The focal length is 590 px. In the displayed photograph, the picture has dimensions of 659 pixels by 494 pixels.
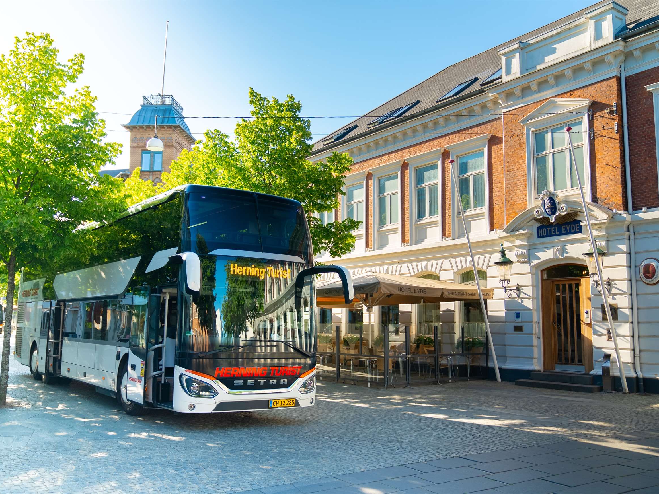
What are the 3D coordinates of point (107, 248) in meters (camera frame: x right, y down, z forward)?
(-4.92, 0.03, 13.16)

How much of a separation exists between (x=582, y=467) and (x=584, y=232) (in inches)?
378

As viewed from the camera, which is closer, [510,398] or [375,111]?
[510,398]

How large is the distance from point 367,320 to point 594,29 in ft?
42.3

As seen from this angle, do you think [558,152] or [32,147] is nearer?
[32,147]

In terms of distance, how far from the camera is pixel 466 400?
13375mm

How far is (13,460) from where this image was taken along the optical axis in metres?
7.33

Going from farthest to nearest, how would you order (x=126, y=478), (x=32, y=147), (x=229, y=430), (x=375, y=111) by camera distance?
(x=375, y=111) → (x=32, y=147) → (x=229, y=430) → (x=126, y=478)

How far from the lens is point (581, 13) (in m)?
20.1

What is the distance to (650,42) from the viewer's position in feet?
47.4

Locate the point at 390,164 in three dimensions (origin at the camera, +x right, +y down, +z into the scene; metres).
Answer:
(2.28, -3.09, 22.27)

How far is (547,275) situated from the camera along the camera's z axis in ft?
55.2

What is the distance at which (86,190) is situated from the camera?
13.0 metres

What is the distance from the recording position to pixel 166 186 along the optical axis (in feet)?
73.8

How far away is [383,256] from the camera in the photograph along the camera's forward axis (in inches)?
887

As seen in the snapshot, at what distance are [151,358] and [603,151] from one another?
12.2m

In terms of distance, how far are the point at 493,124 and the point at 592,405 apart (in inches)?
370

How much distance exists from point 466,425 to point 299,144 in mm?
9872

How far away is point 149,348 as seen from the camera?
10.4 m

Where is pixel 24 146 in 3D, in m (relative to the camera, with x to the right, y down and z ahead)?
(-6.29, -2.07, 12.23)

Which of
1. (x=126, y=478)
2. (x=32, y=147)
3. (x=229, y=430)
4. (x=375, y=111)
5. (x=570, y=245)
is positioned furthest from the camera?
(x=375, y=111)

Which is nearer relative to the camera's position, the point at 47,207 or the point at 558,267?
the point at 47,207

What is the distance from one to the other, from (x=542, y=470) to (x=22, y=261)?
11560 mm
